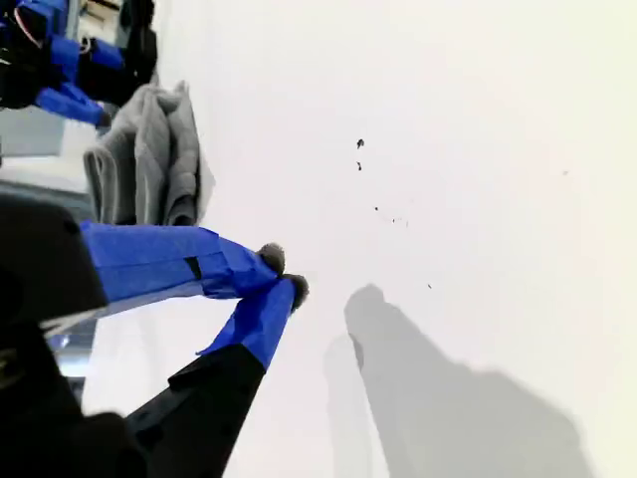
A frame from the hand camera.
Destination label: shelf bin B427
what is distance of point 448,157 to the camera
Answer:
about 12.8cm
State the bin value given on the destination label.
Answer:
The destination bin is B427.
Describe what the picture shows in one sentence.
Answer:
A robot gripper with blue-covered fingers hovers over a white surface marked with small dark specks, with a folded grey cloth and more blue and black equipment nearby.
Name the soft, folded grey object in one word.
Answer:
Towel
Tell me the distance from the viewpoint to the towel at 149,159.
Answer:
about 33.6cm
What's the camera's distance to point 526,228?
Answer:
about 10.4cm
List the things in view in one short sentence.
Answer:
A black gripper with blue-taped fingers, a folded grey cloth, a white surface with small dark specks, and part of another blue and black device are in view.
